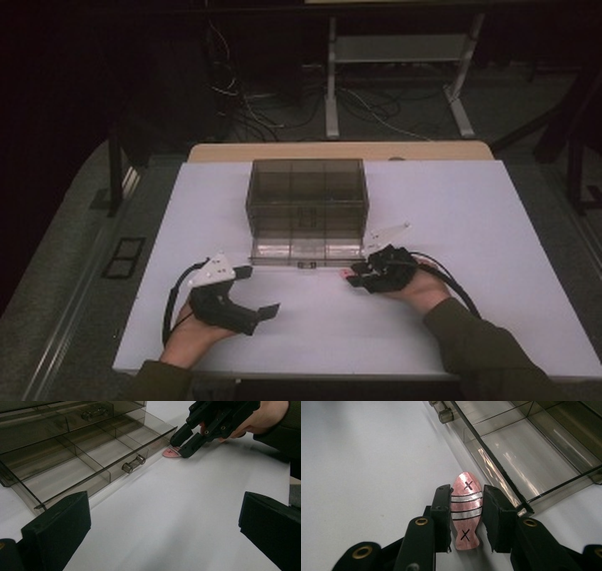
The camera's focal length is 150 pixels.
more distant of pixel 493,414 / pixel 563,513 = pixel 493,414
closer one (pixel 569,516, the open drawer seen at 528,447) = pixel 569,516
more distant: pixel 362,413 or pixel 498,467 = pixel 362,413
